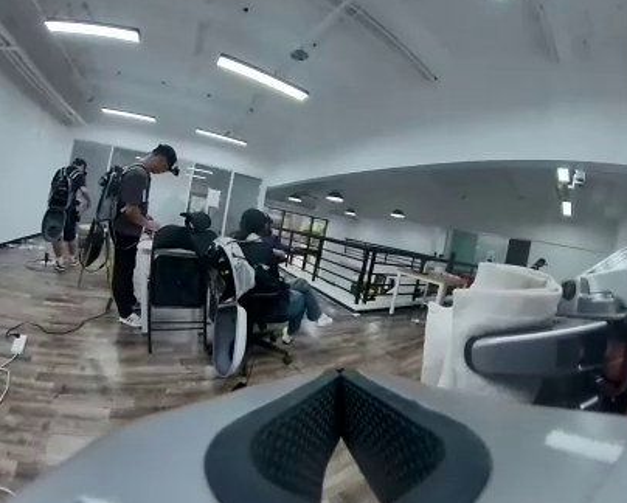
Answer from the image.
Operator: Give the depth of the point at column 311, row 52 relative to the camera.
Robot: 9.6 feet.
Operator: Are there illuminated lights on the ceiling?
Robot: Yes, there are.
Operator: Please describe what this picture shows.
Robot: The picture shows a bright indoor space with a wood-patterned floor, where several people wearing dark clothing and caps stand or sit near tables and a black railing, with a dark textured gripper in the foreground.
